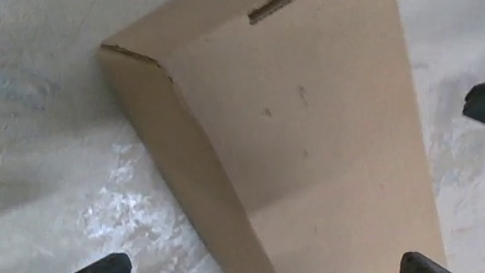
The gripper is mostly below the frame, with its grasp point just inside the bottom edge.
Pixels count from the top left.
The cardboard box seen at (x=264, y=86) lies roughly 5.5 cm from the fingertips.
